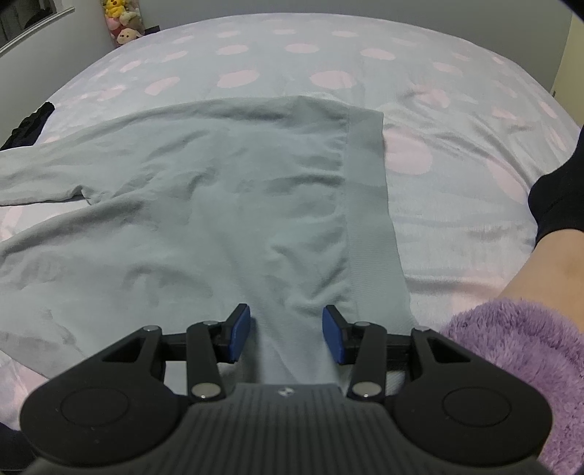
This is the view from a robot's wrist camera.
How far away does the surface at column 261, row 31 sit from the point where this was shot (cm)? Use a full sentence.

The surface at column 261, row 31 has a depth from the camera of 54.1 cm.

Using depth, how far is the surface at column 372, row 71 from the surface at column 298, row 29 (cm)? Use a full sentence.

As the crow flies, the surface at column 372, row 71 to the surface at column 298, row 29 is 33.7 cm.

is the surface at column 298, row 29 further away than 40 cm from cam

yes

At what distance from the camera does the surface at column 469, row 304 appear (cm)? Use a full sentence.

Along the camera's viewing axis, the surface at column 469, row 304 is 16.7 cm out.

